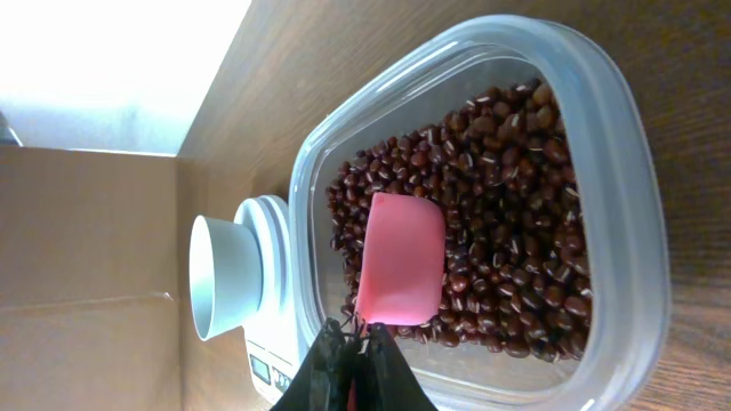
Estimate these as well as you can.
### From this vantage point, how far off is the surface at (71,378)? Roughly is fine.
Roughly 36 inches

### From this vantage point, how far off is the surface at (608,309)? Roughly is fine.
Roughly 3 inches

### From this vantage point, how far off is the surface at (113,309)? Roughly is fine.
Roughly 39 inches

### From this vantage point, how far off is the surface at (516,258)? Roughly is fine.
Roughly 5 inches

